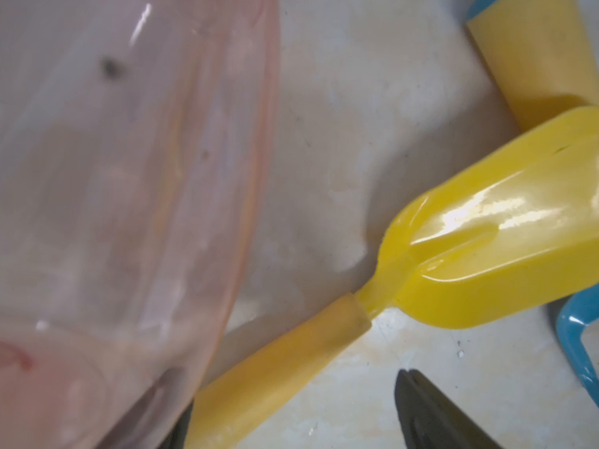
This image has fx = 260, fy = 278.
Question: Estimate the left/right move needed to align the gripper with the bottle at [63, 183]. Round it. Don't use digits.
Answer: Left eight centimetres.

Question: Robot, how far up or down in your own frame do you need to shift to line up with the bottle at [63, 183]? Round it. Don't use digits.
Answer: Up six centimetres.

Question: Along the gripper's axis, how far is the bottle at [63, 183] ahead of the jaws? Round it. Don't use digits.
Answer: Three centimetres.

